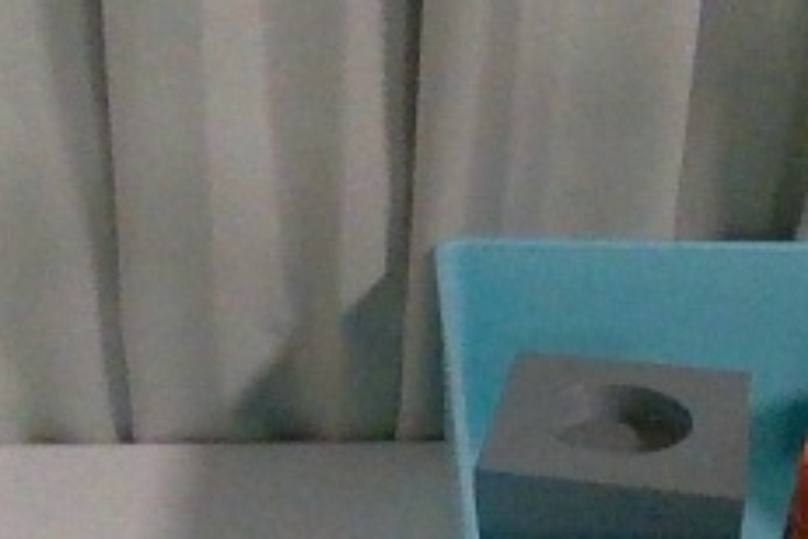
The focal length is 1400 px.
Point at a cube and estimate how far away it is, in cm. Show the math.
Position in the image: (610, 463)
Edges: (480, 458), (746, 458)
Apparent size = 746 - 480 = 266 px
Physical size ≈ 8.8 cm
Depth = focal length × physical size / apparent size = 1400 × 8.8 / 266 = 46.3 cm
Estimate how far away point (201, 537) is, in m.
0.58
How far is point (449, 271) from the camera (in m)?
0.55
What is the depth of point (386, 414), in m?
0.64
